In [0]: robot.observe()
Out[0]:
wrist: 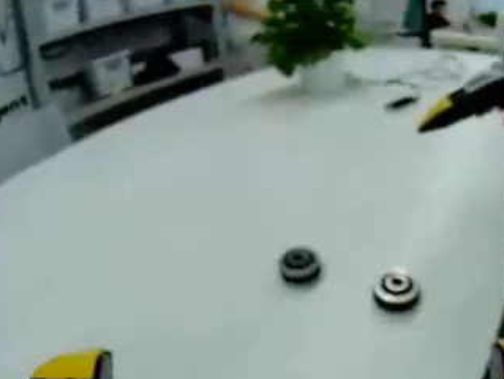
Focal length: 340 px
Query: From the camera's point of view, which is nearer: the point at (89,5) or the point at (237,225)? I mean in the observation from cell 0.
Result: point at (237,225)
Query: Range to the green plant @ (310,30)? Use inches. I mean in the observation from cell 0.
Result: 33.1
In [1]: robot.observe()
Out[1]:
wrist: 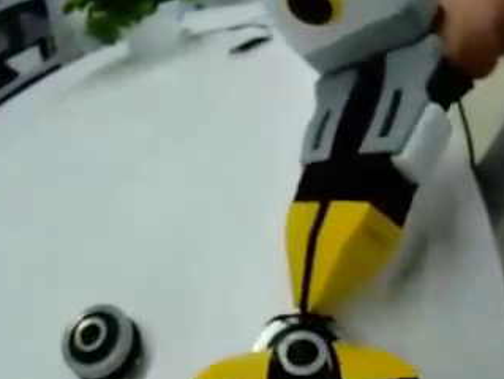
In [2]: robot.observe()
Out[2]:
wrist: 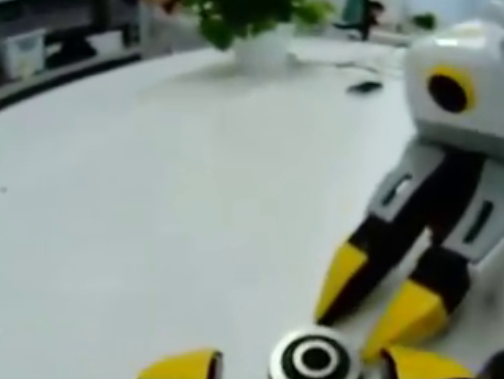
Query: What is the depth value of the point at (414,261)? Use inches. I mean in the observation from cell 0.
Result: 12.2
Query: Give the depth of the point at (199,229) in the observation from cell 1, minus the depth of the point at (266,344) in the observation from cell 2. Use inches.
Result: 2.2
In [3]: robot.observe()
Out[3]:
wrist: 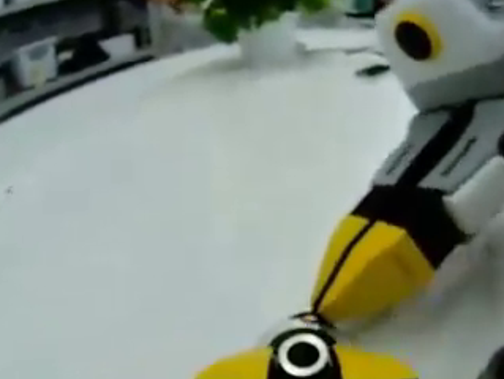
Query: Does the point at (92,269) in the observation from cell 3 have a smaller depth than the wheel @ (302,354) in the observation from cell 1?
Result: no
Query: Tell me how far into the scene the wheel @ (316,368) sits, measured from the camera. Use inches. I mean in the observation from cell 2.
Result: 5.0
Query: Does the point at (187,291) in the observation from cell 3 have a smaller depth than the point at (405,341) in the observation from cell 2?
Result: no
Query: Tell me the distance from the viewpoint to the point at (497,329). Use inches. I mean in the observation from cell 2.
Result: 5.8
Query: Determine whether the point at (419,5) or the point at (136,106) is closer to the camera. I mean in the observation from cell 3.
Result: point at (419,5)
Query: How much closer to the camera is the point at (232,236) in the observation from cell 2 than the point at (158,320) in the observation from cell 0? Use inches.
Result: 2.6
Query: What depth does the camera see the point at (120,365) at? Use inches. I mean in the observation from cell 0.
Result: 10.4
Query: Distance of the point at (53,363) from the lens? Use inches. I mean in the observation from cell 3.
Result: 5.6
